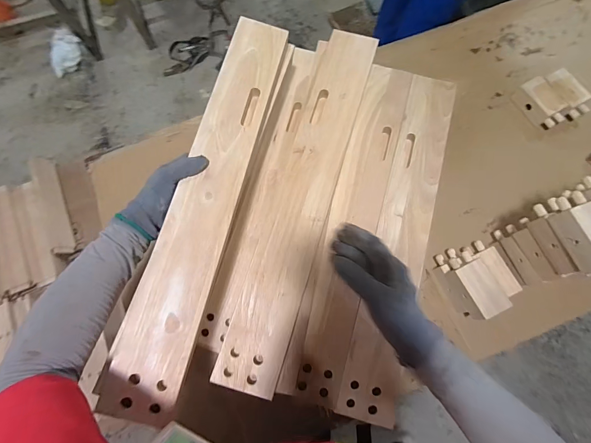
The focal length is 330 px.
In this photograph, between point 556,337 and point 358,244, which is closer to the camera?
point 358,244

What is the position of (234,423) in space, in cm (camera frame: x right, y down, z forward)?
(-9.4, 31.7, 51.5)

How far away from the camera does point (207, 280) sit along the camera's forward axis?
0.41m

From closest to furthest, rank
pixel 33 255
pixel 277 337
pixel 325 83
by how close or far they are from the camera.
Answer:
pixel 277 337, pixel 325 83, pixel 33 255

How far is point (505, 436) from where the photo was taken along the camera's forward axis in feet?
1.04

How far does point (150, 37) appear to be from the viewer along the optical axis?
1.69 meters

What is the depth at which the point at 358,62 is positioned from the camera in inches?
21.21

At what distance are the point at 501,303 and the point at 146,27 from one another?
196.9 centimetres

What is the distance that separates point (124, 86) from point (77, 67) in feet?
0.81

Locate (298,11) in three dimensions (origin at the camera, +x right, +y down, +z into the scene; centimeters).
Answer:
(1.7, -114.4, 178.0)

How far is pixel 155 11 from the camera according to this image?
174.3 cm

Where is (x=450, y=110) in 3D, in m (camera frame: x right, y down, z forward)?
(0.272, -0.195, 0.573)

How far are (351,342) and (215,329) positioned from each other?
0.686ft

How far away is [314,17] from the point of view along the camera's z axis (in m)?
1.75

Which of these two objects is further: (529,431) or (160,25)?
(160,25)

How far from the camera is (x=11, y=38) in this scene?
167.2 cm

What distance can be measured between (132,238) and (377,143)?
40.6 centimetres

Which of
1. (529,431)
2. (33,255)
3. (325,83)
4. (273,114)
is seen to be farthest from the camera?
(33,255)

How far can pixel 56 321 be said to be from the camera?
33.1 cm

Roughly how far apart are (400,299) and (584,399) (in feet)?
4.83

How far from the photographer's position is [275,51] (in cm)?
51.6

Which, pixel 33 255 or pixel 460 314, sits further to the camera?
pixel 33 255

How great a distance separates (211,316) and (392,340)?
0.948 ft
